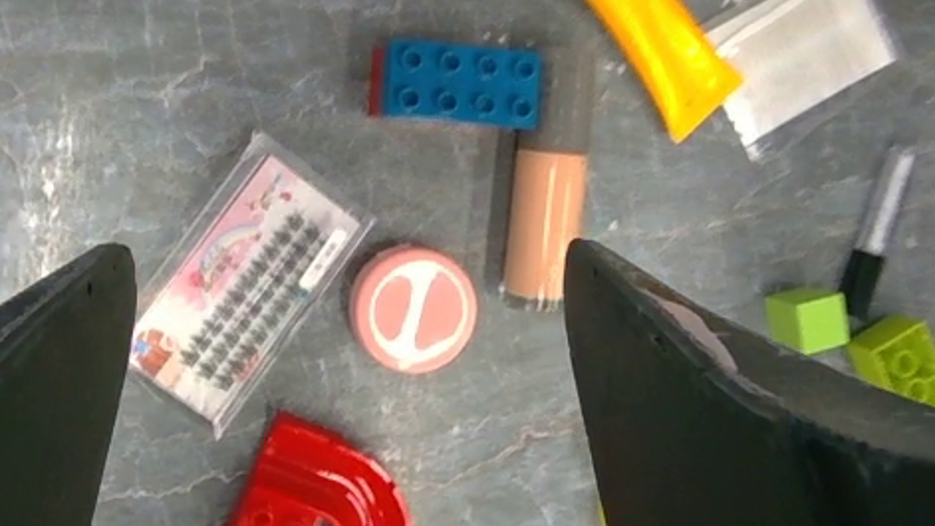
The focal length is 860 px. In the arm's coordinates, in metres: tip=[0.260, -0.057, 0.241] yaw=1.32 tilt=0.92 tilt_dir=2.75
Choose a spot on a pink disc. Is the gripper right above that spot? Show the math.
Pink disc: pixel (415, 298)
Spot straight below the gripper: (250, 209)
Offset right in the image: about 0.071 m
Offset up in the image: about -0.039 m
Image right, in the arm's axes = (cos(yaw), sin(yaw)) = (cos(1.32), sin(1.32)) = (0.248, 0.969)
Image up, in the arm's axes = (-sin(yaw), cos(yaw)) = (-0.969, 0.248)
Move = offset right * image right + offset up * image up = 0.071 * (0.248, 0.969) + (-0.039) * (-0.969, 0.248) = (0.055, 0.059) m
Goal = tip + move = (0.260, -0.057) + (0.055, 0.059) = (0.315, 0.002) m
Length of the move = sqrt(0.055^2 + 0.059^2) = 0.081 m
Lined up (within 0.02 m)? 0.081 >= 0.02, so no
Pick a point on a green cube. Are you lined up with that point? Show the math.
Green cube: pixel (808, 310)
Spot straight below the gripper: (250, 209)
Offset right in the image: about 0.261 m
Offset up in the image: about -0.050 m
Image right, in the arm's axes = (cos(yaw), sin(yaw)) = (cos(1.32), sin(1.32)) = (0.248, 0.969)
Image up, in the arm's axes = (-sin(yaw), cos(yaw)) = (-0.969, 0.248)
Move = offset right * image right + offset up * image up = 0.261 * (0.248, 0.969) + (-0.050) * (-0.969, 0.248) = (0.113, 0.241) m
Goal = tip + move = (0.260, -0.057) + (0.113, 0.241) = (0.373, 0.184) m
Length of the move = sqrt(0.113^2 + 0.241^2) = 0.266 m
Lined up (within 0.02 m)? 0.266 >= 0.02, so no
